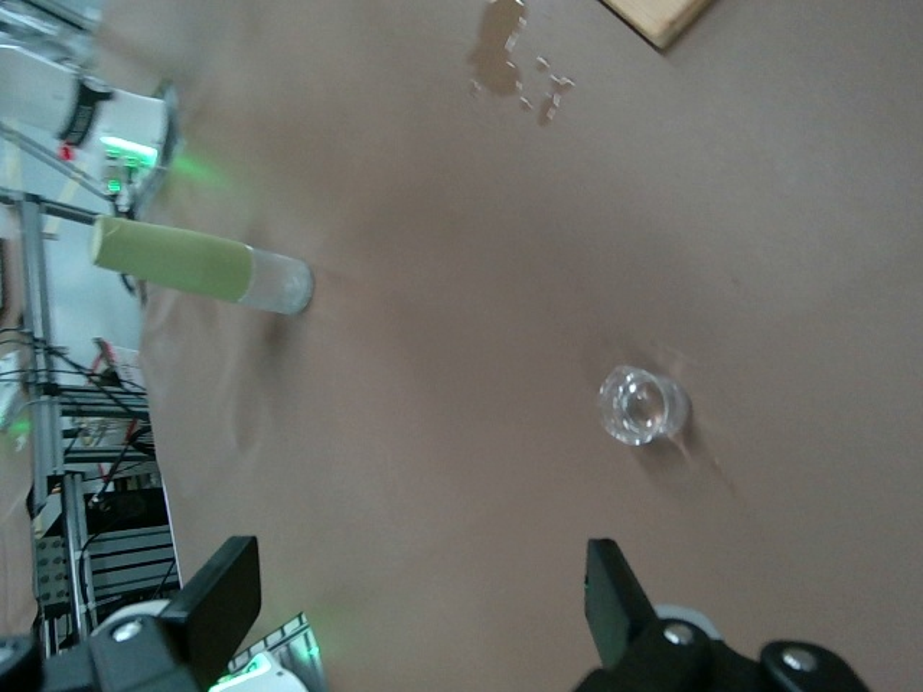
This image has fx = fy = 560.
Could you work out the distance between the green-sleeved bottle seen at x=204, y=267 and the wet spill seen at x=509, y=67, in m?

0.381 m

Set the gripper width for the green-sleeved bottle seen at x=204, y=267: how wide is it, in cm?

6.7 cm

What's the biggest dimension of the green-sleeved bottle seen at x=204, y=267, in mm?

238 mm

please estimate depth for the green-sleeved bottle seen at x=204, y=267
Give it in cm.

60.0 cm

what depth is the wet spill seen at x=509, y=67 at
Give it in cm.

54.6 cm

